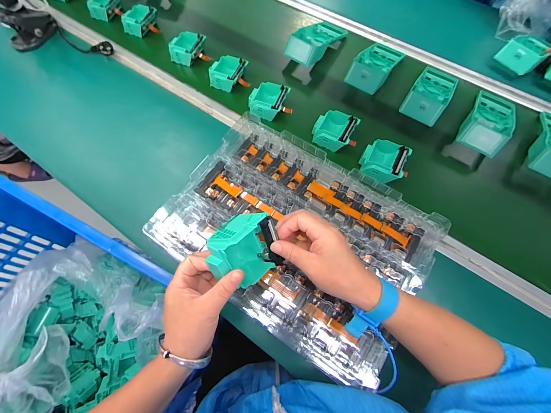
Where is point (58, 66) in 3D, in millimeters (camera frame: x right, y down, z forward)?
(-571, -367, 689)

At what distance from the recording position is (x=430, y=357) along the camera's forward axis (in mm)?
296

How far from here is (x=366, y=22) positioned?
106.5cm

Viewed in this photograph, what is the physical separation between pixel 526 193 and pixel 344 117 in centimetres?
41.9

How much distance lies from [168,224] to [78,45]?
2.076 ft

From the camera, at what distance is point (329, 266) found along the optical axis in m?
0.283

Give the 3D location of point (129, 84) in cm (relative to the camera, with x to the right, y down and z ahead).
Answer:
(-35.3, -29.6, 63.3)

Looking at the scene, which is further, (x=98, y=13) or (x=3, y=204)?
(x=98, y=13)

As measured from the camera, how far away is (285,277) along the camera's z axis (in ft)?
1.290

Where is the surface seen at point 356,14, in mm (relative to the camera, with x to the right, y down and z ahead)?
(329, -783, 1069)

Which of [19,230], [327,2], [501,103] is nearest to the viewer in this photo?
[19,230]

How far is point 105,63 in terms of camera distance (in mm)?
674

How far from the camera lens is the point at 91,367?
0.627 m

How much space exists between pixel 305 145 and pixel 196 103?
307 mm

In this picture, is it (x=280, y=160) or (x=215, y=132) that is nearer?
(x=280, y=160)

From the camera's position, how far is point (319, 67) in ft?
2.236

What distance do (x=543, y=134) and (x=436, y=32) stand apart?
55.9cm

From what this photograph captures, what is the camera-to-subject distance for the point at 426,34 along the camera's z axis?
0.915 meters

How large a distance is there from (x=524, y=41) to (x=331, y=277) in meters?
0.933

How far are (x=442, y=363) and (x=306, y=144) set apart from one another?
0.355m

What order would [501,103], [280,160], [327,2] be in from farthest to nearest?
[327,2] → [501,103] → [280,160]

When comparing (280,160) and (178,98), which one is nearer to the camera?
(280,160)

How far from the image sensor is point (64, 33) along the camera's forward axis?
709mm
